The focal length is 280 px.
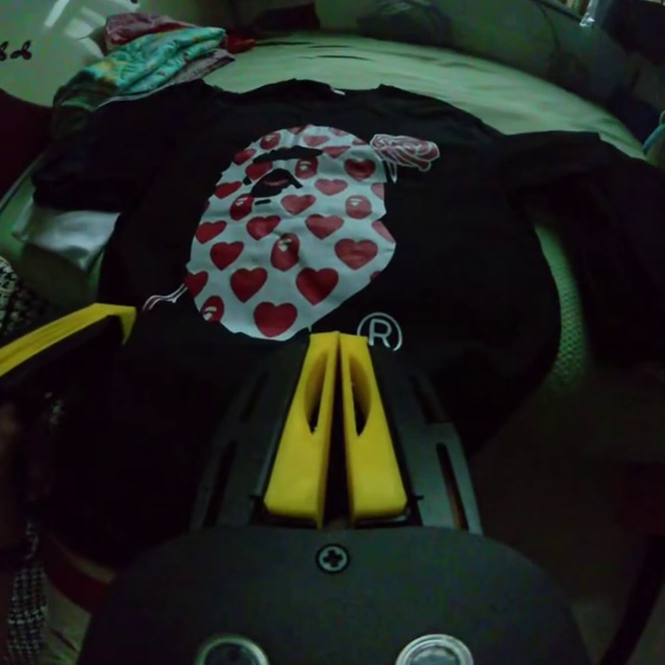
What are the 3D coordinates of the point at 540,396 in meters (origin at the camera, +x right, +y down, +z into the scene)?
(0.199, 0.059, 0.218)

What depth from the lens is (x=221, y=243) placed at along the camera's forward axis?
310 mm

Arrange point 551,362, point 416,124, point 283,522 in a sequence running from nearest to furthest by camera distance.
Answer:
1. point 283,522
2. point 551,362
3. point 416,124

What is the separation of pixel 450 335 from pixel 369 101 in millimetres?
489

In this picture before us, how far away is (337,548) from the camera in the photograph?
0.146 ft

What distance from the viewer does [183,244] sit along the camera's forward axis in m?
0.32

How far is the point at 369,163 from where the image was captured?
338 mm

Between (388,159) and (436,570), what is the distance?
0.41 m

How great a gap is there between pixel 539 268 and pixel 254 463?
0.33m

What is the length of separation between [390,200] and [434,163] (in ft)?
0.35

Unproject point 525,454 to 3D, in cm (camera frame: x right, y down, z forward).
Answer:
(17.4, 10.8, 20.0)

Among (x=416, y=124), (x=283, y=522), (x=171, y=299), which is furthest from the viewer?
(x=416, y=124)

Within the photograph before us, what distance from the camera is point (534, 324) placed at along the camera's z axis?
0.23 metres

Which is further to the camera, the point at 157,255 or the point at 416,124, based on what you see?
the point at 416,124

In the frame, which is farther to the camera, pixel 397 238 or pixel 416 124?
pixel 416 124

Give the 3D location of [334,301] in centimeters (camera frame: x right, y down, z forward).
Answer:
(0.2, -3.0, 26.5)

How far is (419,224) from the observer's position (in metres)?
0.29

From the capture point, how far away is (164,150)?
1.255 feet

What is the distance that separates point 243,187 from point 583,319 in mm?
452

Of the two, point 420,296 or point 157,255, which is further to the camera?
point 157,255

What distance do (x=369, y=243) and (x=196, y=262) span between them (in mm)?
202

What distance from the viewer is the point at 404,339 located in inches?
9.59

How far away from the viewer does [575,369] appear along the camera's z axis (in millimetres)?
219
